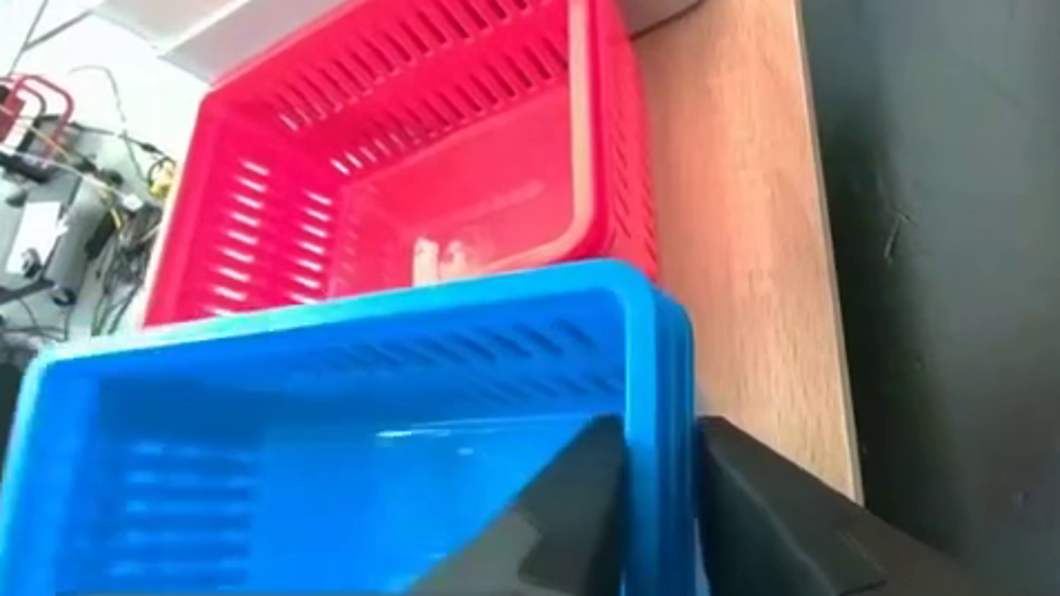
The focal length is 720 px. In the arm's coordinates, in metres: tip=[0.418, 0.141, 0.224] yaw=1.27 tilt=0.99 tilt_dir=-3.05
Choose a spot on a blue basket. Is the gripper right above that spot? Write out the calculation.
Blue basket: pixel (345, 439)
Going straight down, the gripper lands at: (662, 445)
Error right in the image ≈ -0.108 m
Error up in the image ≈ 0.032 m
Image right, in the arm's axes = (cos(yaw), sin(yaw)) = (cos(1.27), sin(1.27)) = (0.296, 0.955)
Image up, in the arm's axes = (-sin(yaw), cos(yaw)) = (-0.955, 0.296)
Move = error right · image right + error up · image up = -0.108 · (0.296, 0.955) + 0.032 · (-0.955, 0.296) = (-0.063, -0.094) m
Target = tip + move = (0.418, 0.141) + (-0.063, -0.094) = (0.355, 0.047) m
Length of the move = √((-0.063)² + (-0.094)²) = 0.113 m
Lined up (within 0.02 m)? 0.113 ≥ 0.02, so no
